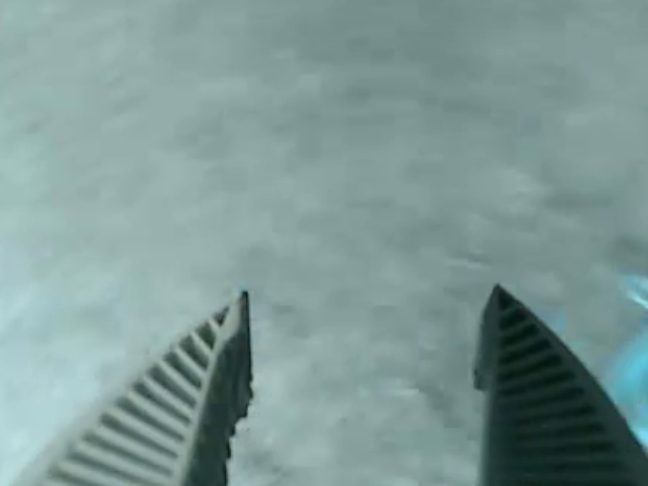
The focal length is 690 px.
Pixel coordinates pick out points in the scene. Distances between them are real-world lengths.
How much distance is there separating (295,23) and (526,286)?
0.410ft

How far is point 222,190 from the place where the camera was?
0.811 feet

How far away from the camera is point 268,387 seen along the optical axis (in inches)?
9.87

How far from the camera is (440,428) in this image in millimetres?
252

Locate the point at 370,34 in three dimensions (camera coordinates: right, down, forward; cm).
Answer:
(1.7, -7.4, 24.4)

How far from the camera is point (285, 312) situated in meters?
0.249

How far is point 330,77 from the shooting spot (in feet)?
0.804

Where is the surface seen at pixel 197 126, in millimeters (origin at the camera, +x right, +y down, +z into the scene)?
(-45, -42, 246)

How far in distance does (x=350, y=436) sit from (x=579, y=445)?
0.557 feet

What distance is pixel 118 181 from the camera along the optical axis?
9.73 inches

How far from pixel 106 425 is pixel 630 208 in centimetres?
21.0

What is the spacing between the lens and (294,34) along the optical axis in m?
0.245

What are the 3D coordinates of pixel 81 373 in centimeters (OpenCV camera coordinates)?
(-8.8, 4.7, 25.1)

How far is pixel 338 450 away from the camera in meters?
0.252

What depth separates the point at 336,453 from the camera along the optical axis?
0.252m

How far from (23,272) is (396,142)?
5.60 inches

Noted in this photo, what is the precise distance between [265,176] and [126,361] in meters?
0.084

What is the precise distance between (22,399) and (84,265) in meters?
0.054
